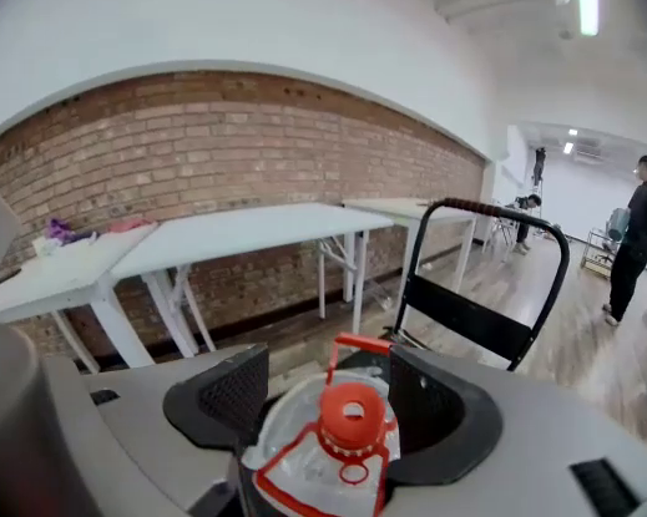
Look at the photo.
Camera distance of the red carry handle? Answer in a sentence.
The range from the camera to the red carry handle is 9.0 in.

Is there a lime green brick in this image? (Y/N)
N

From the camera's point of view, is the surface at (249, 233) more than 10 in away? (Y/N)
Y

Find the real distance, not the image one, between the surface at (303, 186) and the surface at (328, 178). Answer in a sentence.
Measured in 3D, the distance from the surface at (303, 186) to the surface at (328, 178) is 6.7 in.

